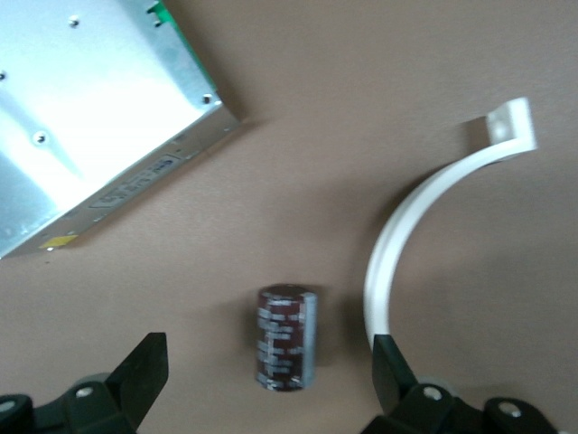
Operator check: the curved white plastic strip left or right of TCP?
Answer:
The curved white plastic strip? right.
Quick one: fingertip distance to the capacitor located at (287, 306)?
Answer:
Around 0.9 inches to the capacitor.
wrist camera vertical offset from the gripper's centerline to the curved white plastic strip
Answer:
Moving 4.2 inches up aligns it.
